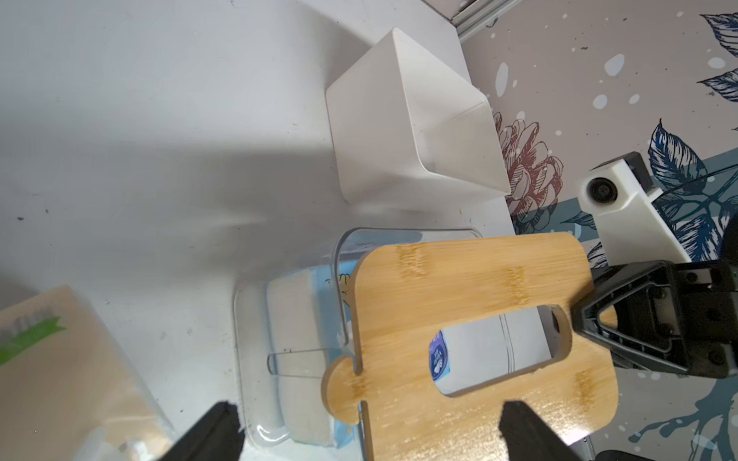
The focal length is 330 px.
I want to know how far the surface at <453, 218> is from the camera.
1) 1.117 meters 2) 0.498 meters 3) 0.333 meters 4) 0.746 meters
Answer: 2)
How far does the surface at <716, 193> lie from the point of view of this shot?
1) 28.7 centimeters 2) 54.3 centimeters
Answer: 2)
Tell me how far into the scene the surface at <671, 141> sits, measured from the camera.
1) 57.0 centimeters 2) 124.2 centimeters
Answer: 1)
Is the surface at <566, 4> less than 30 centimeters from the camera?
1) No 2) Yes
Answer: 1)
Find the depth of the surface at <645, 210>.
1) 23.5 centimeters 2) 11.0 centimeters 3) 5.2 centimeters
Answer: 1)
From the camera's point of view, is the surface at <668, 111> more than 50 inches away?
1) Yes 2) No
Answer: 2)
